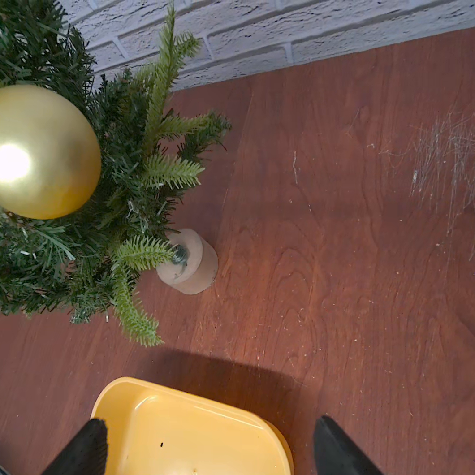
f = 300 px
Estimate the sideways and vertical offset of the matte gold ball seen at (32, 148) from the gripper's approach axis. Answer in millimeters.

left 76 / up 72

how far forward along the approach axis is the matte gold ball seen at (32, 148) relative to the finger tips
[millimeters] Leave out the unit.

71

